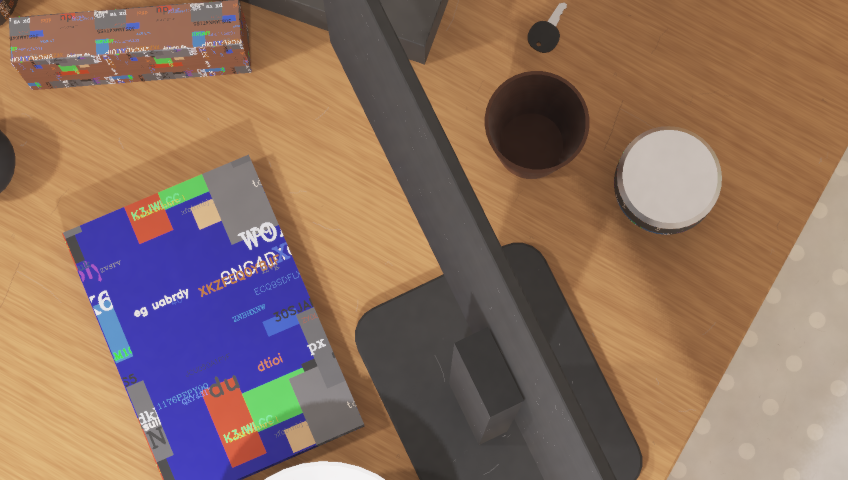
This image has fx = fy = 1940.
**Tell me the distance between the camera and the cup at (x=536, y=123). Report lengths in meters. Use a full sentence.**
From the viewpoint of this photo, the cup at (x=536, y=123) is 1.61 m away.

**how far away is the can at (x=667, y=180) from the camera in this shot
Report lengths in meters. Use a full sentence.**
The can at (x=667, y=180) has a depth from the camera of 1.57 m.

**If you measured straight from the can at (x=667, y=180) to the key at (x=546, y=32) with a ruler, what would you get? Report lengths in meters. Use a full sentence.**
The key at (x=546, y=32) lies at a distance from the can at (x=667, y=180) of about 0.17 m.

